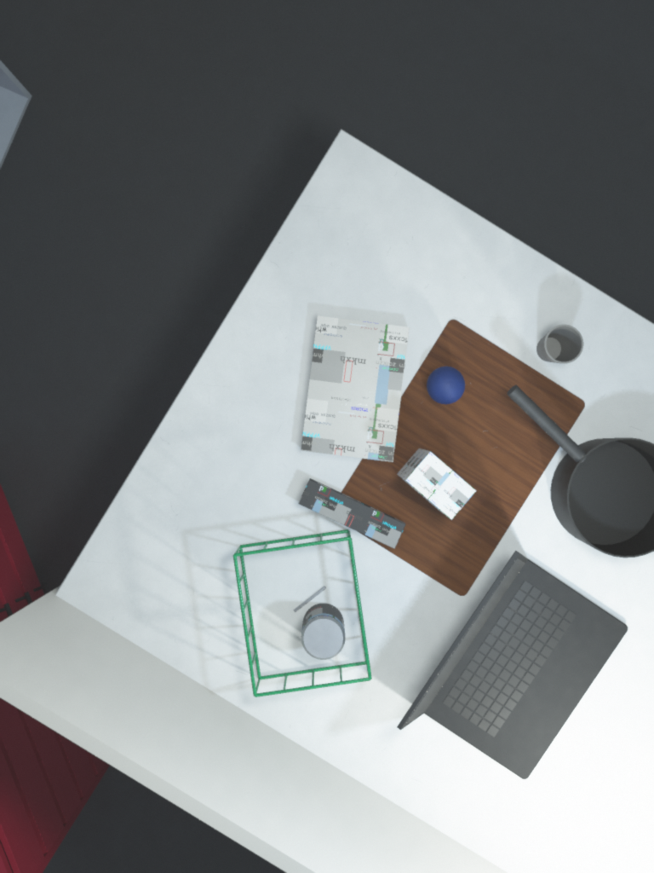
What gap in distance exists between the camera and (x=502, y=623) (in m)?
1.512

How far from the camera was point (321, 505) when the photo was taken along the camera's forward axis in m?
1.484

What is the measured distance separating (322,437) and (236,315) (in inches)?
10.54

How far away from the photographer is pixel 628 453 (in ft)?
4.978

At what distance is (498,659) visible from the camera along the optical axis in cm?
151.3

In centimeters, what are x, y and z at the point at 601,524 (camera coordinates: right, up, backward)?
(49.2, -15.8, -151.9)

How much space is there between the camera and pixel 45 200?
7.157 feet

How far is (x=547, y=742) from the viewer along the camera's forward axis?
1517 millimetres

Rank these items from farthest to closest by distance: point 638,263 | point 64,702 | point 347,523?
point 638,263, point 347,523, point 64,702

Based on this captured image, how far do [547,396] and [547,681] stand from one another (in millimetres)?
508

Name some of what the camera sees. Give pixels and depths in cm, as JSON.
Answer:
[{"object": "box", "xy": [352, 513], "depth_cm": 148.4}, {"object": "pot", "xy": [601, 488], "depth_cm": 151.8}]

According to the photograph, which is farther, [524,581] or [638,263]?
[638,263]

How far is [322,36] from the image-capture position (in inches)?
85.73

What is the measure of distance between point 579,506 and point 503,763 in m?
0.478

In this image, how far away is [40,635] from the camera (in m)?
1.326

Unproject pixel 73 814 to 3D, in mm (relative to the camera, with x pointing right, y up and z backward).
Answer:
(-567, -845, -1898)

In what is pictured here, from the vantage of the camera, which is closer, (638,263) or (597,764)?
(597,764)

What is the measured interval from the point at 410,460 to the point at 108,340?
40.65 inches
